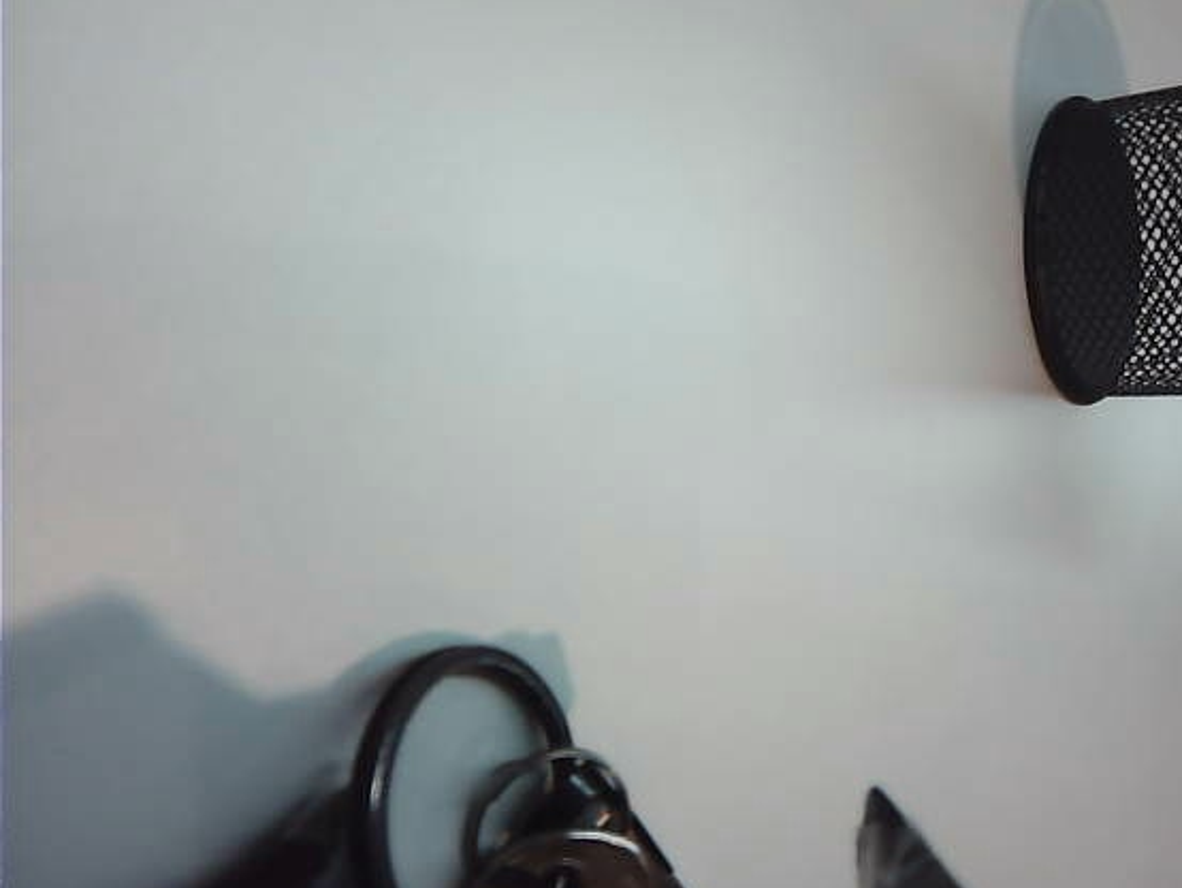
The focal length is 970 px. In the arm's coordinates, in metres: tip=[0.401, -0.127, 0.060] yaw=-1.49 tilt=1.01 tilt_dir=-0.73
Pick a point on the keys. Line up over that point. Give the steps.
Keys: pixel (532, 863)
Where the gripper would land: (444, 779)
Gap right in the image ≈ 0.009 m
Gap up in the image ≈ -0.011 m
Image right, in the arm's axes = (cos(yaw), sin(yaw)) = (cos(-1.49), sin(-1.49)) = (0.081, -0.997)
Image up, in the arm's axes = (-sin(yaw), cos(yaw)) = (0.997, 0.081)
Move = gap right * image right + gap up * image up = 0.009 * (0.081, -0.997) + (-0.011) * (0.997, 0.081) = (-0.010, -0.010) m
New position = tip + move = (0.401, -0.127) + (-0.010, -0.010) = (0.391, -0.137) m
Length of the move = sqrt((-0.010)^2 + (-0.010)^2) = 0.014 m
Lined up before moving (within 0.02 m)? 0.014 < 0.02, so yes
